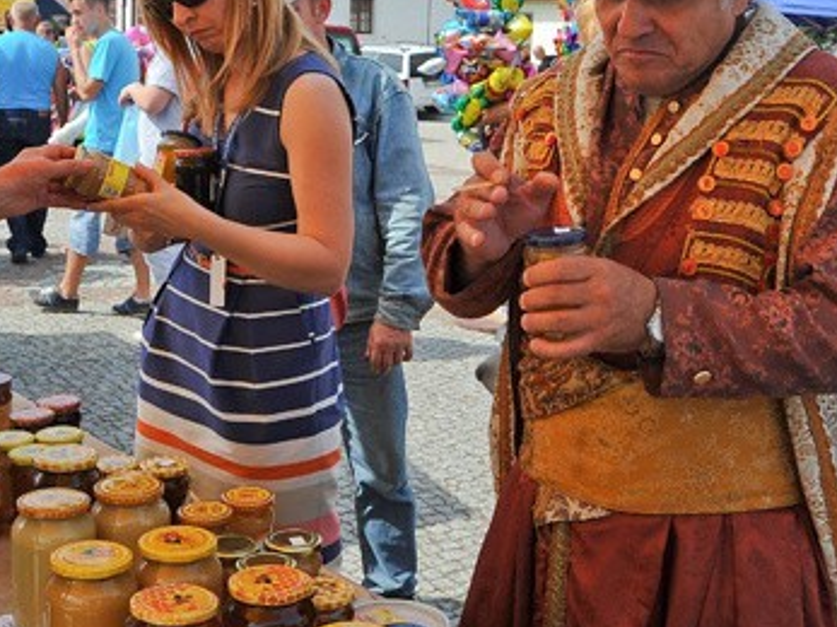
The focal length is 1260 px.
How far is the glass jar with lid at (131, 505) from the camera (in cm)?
188.1
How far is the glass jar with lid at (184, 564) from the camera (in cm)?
166.4
